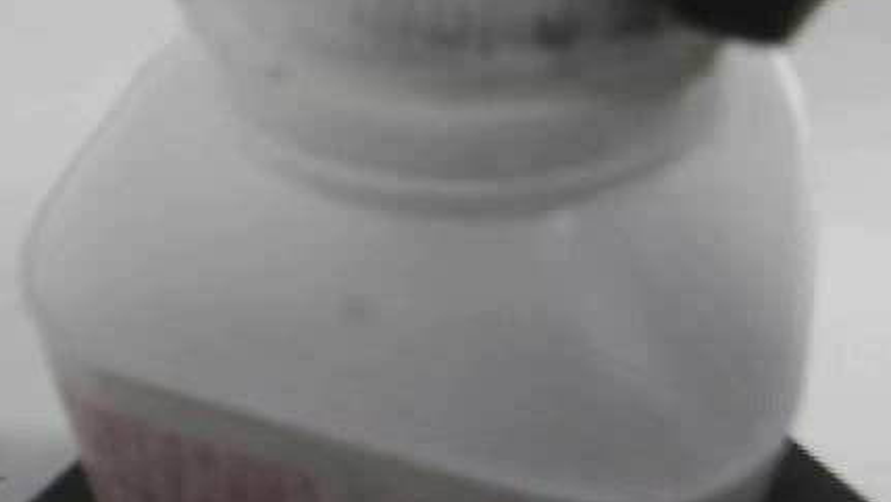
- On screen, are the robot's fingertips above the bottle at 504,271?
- No.
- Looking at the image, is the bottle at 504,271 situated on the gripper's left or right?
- Right.
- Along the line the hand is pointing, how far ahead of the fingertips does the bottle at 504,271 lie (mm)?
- ~49 mm.
